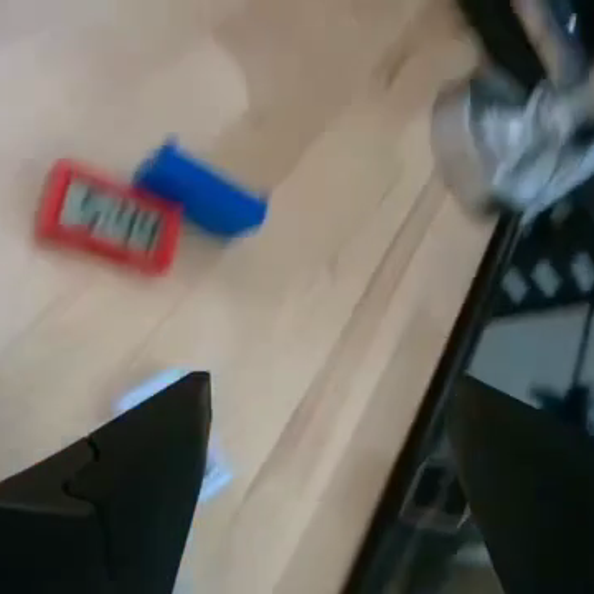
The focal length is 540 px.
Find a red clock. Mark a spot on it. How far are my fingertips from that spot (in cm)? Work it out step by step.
Where the fingertips would meet: at (326, 396), depth: about 11.0 cm
Red clock: at (101, 216), depth: about 24.5 cm
Forward = object depth - fingertip depth = 24.5 - 11.0 = 13.5 cm
Right of the fingertips: about -9.1 cm
Down from the fingertips: about -5.8 cm
Straight-line distance = sqrt(forward^2 + right^2 + down^2) = sqrt(13.5^2 + (-9.1)^2 + (-5.8)^2) = 17.3 cm
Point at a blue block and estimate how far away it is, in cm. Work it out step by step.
Position in the image: (226, 208)
Edges: (147, 160), (255, 227)
Span in the image = sqrt((255 - 147)^2 + (227 - 160)^2) = 127 px
Real span: about 6.5 cm
Depth = focal length * real span / span in the image = 540 * 6.5 / 127 = 27.6 cm
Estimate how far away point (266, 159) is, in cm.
33.4
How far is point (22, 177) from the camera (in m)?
0.24
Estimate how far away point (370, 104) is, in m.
0.41
